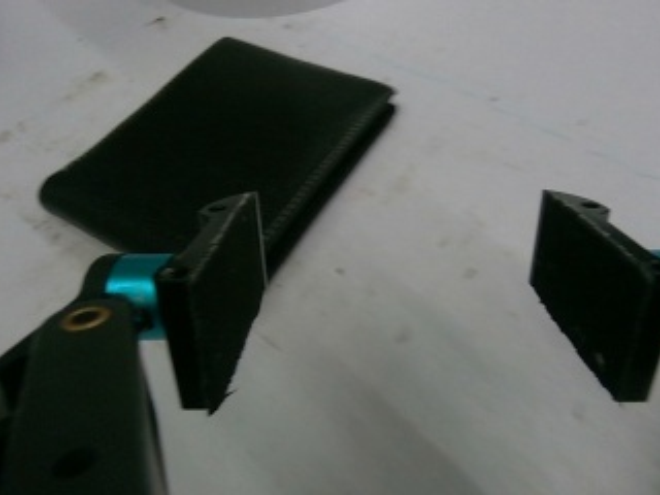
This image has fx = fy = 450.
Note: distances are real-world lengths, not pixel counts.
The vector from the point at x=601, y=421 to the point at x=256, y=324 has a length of 11 cm.
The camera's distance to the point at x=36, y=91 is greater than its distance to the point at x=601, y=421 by 11 cm.
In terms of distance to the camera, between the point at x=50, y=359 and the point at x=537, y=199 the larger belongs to the point at x=537, y=199.
